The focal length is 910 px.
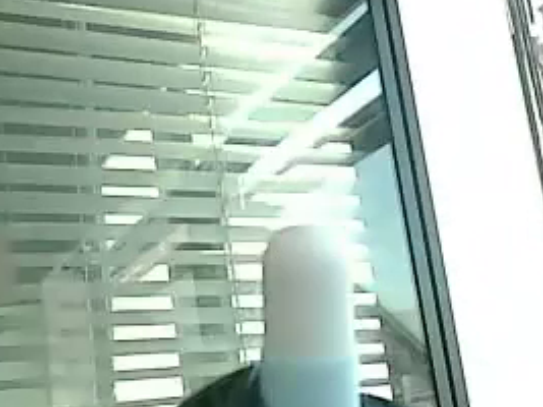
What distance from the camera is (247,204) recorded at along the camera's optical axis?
784 millimetres

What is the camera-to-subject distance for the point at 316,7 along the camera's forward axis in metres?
0.861

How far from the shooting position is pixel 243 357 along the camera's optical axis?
74.5 cm

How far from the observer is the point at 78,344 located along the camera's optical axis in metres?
0.700

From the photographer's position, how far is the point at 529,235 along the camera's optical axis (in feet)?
2.778

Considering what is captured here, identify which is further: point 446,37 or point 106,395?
point 446,37

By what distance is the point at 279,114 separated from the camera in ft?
2.684

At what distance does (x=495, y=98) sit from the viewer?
0.880 m

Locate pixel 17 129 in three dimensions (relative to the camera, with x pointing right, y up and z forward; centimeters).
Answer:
(-19.1, 5.6, 72.4)

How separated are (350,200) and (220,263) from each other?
0.141m

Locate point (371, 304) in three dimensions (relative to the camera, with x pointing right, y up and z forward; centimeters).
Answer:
(8.7, -8.8, 79.7)

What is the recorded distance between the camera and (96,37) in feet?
2.527

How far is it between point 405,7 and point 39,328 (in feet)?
1.429

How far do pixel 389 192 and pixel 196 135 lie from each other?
178 millimetres

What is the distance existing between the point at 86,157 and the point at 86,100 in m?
0.047

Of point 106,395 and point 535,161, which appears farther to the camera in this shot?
point 535,161

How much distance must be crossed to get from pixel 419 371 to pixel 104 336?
0.861ft

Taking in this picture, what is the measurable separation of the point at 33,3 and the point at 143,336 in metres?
0.278

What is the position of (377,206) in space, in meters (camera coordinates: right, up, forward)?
(0.095, -0.003, 0.817)

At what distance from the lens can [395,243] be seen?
80.3 cm
